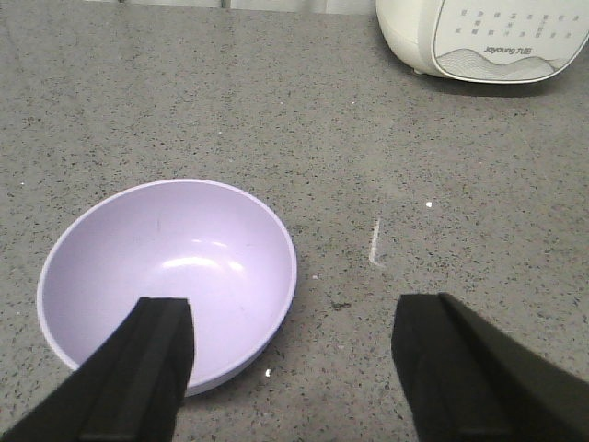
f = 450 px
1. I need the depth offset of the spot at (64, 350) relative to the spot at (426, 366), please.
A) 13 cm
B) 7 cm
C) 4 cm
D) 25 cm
A
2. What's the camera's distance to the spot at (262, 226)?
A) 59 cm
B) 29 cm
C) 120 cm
B
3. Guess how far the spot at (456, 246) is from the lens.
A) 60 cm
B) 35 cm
B
